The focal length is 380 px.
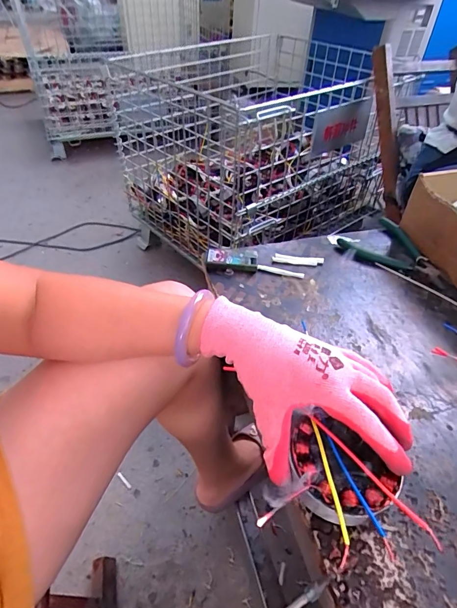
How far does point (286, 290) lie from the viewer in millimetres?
479

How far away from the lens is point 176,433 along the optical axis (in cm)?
51.0

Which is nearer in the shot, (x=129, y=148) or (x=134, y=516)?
(x=134, y=516)

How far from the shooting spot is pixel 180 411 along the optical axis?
1.523 ft

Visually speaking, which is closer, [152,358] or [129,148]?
[152,358]

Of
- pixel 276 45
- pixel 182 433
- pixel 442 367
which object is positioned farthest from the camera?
pixel 276 45

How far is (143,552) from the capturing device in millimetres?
747

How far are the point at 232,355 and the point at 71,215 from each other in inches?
65.23

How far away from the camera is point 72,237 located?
1.581m

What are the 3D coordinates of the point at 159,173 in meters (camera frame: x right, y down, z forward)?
(-0.227, -0.431, 1.251)

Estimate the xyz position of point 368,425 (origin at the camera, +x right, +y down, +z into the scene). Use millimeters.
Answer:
(101, 88, 275)

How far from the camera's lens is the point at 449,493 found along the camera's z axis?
31.4 centimetres

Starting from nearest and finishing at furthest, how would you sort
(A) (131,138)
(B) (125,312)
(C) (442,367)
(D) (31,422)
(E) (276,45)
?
(B) (125,312), (D) (31,422), (C) (442,367), (A) (131,138), (E) (276,45)

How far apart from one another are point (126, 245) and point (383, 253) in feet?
3.849

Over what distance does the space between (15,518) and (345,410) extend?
1.002 feet

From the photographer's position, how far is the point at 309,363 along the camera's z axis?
286 mm

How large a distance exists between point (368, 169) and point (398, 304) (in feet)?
3.322

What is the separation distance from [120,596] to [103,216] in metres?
1.374

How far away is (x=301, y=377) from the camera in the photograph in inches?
11.17

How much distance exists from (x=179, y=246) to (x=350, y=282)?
88.5 centimetres

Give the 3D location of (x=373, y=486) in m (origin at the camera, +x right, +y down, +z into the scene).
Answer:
(0.106, 0.133, 0.277)

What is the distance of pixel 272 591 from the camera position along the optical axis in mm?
597

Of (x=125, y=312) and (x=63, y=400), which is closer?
(x=125, y=312)
